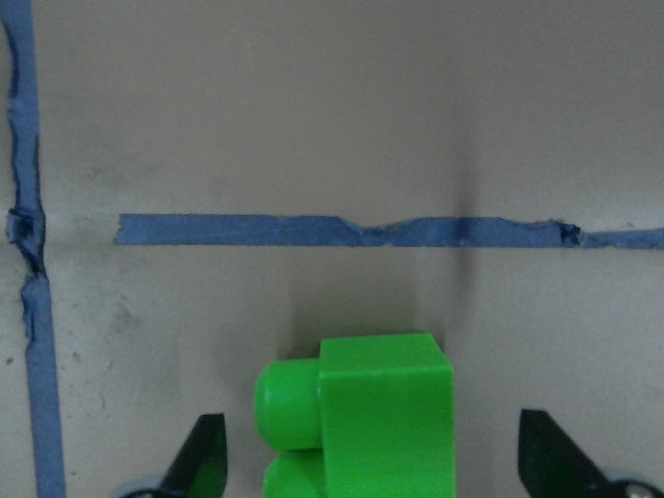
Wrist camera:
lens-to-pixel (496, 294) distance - 16.4 centimeters
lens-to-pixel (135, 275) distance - 16.1 centimeters
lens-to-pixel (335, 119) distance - 15.5 centimeters
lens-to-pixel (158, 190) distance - 15.7 centimeters
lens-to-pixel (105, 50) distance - 15.1 centimeters
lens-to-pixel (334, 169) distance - 15.7 centimeters
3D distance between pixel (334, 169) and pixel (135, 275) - 7.5 centimeters
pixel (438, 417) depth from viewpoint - 13.5 centimeters
